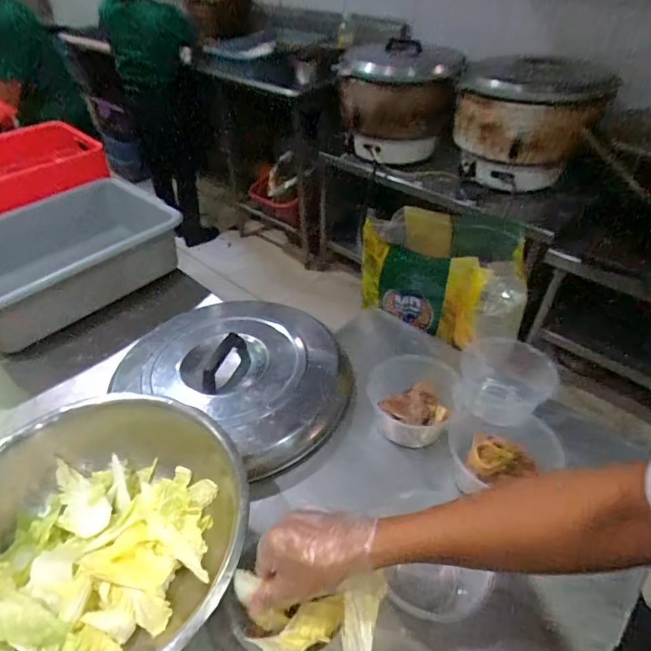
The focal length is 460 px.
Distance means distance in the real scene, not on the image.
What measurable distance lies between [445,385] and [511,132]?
108.5 centimetres

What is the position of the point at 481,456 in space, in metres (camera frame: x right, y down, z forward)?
(0.220, 0.187, 0.656)

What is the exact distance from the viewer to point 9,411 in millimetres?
799

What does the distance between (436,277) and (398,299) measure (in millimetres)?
98

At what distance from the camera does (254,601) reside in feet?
1.540

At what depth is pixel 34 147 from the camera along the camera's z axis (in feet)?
3.924

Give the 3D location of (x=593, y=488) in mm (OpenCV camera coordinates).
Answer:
(220, 134, 386)

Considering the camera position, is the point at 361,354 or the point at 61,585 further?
the point at 361,354

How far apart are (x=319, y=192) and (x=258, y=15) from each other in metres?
0.759

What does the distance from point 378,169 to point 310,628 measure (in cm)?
161.3

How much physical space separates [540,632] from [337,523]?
0.313 meters

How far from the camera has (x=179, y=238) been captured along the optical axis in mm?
2546

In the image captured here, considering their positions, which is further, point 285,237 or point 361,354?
point 285,237

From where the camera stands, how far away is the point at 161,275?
104.5cm

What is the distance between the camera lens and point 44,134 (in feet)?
3.958

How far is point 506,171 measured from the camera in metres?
1.579

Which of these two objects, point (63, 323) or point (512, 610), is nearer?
point (512, 610)

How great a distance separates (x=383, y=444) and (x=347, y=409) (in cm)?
7.9

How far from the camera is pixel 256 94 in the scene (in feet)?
5.928

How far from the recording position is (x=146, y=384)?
78.7 cm

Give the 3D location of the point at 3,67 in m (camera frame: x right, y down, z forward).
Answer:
(-1.404, -1.125, 1.945)

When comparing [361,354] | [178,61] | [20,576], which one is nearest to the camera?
[20,576]

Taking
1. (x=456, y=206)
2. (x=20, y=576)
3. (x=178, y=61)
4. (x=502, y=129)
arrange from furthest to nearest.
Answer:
(x=178, y=61)
(x=456, y=206)
(x=502, y=129)
(x=20, y=576)
